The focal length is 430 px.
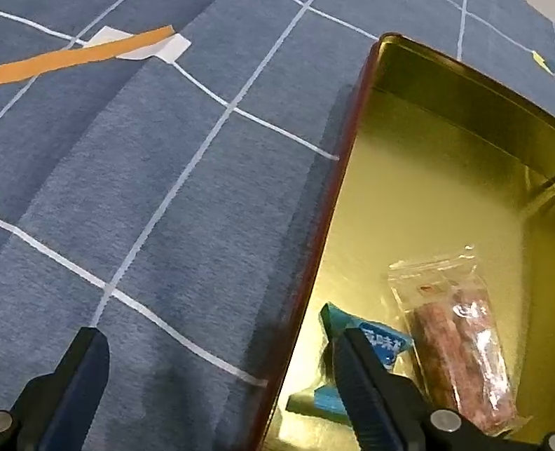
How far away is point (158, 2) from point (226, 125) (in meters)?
0.12

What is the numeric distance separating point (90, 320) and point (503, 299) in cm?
21.4

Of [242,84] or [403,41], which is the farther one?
[242,84]

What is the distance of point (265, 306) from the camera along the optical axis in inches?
7.53

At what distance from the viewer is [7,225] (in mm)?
179

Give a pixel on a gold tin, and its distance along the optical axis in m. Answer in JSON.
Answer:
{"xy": [435, 183], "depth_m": 0.244}

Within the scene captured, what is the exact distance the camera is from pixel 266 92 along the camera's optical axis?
24.7 centimetres

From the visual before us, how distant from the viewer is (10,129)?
0.20 m

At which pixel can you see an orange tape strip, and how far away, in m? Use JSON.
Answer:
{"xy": [71, 59], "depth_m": 0.232}

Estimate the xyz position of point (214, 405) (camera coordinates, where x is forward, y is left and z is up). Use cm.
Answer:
(16.6, 2.5, -7.4)

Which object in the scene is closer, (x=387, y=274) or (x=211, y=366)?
(x=211, y=366)

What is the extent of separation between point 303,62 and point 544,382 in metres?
0.25

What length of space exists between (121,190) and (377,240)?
0.421 ft

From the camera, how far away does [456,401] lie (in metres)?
0.17

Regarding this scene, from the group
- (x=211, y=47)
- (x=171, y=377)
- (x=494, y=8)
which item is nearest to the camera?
(x=171, y=377)

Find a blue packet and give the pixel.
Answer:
(372, 341)

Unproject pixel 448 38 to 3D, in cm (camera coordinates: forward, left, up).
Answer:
(32.3, -15.0, 15.7)

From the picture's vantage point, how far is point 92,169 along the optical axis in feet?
0.61

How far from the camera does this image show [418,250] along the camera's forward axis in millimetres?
221

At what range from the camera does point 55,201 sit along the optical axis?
0.580 ft
